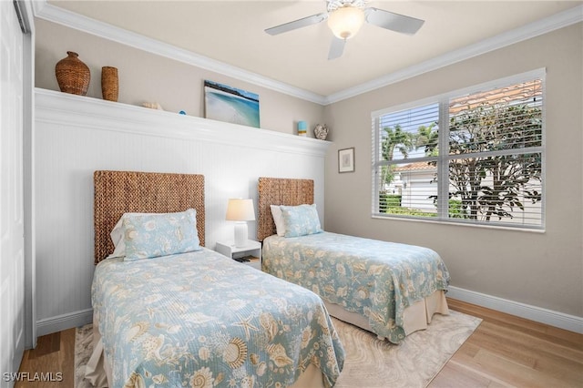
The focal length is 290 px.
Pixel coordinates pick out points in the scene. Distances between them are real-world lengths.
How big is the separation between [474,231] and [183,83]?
11.5 feet

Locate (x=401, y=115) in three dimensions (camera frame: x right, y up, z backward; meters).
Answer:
(1.40, 1.00, -3.73)

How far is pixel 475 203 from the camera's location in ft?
10.2

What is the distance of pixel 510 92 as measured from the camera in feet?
9.42

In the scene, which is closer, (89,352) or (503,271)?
(89,352)

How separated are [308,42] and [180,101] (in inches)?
58.6

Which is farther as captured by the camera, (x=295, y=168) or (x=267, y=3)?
(x=295, y=168)

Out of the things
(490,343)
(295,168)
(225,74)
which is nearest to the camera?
(490,343)

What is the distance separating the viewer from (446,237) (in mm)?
3291

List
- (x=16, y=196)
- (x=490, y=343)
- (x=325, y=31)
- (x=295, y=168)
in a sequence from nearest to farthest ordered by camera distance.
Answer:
(x=16, y=196), (x=490, y=343), (x=325, y=31), (x=295, y=168)

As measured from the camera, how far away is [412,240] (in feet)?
11.8

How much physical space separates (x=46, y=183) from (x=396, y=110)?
12.3ft

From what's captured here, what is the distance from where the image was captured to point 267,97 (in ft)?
13.0

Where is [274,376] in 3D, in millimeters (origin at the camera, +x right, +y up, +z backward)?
(-82, -893, -1433)

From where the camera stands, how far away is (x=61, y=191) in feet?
8.09

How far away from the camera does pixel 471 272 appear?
3.11 metres

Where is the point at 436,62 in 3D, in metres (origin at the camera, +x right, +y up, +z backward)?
(1.63, 1.48, -3.30)

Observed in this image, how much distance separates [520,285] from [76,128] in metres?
4.28

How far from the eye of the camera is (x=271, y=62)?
134 inches

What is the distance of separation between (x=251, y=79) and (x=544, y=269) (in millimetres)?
3690

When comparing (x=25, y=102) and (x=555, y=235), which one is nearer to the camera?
(x=25, y=102)

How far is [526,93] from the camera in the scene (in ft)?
9.09

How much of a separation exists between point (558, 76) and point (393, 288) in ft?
7.73
